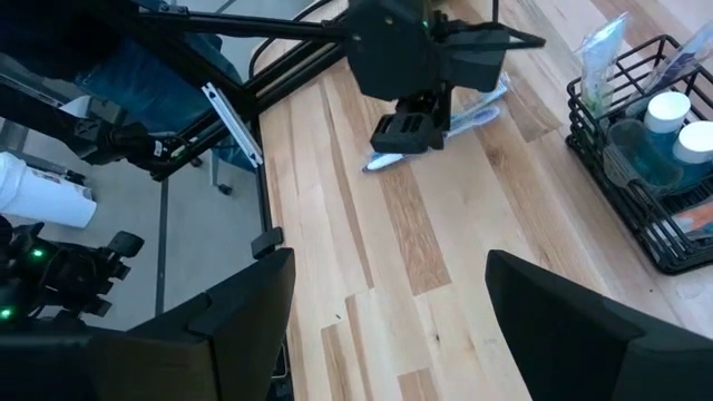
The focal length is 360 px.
**Question:** Please say if the plastic-wrapped toothbrush at <479, 113> is on the left or right of the tool.
**Answer:** The plastic-wrapped toothbrush at <479, 113>? right.

**Question:** Tell me the up/down offset of the plastic-wrapped toothbrush at <479, 113> relative to the end effector's line of sight in the wrist image.
**Answer:** It's 0.4 centimetres up.

**Question:** How deep is the plastic-wrapped toothbrush at <479, 113> relative to the fingertips, in the gripper's pointing direction?
**Answer:** Around 34.7 centimetres forward.

